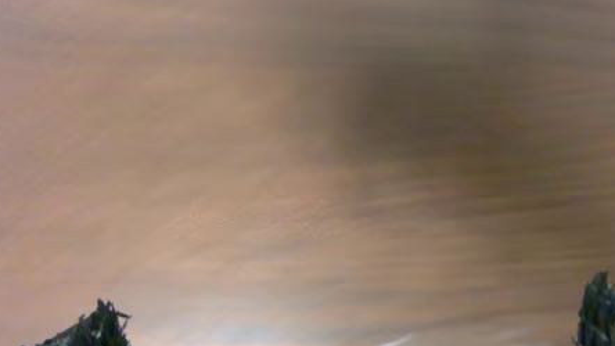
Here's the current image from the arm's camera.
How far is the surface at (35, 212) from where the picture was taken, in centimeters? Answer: ~25 cm
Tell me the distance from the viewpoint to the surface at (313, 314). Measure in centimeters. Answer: ~23 cm
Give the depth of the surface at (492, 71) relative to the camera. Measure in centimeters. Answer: ~24 cm
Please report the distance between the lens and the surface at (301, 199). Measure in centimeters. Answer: ~24 cm
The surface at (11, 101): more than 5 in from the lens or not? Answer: yep
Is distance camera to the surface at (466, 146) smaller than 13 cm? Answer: nope
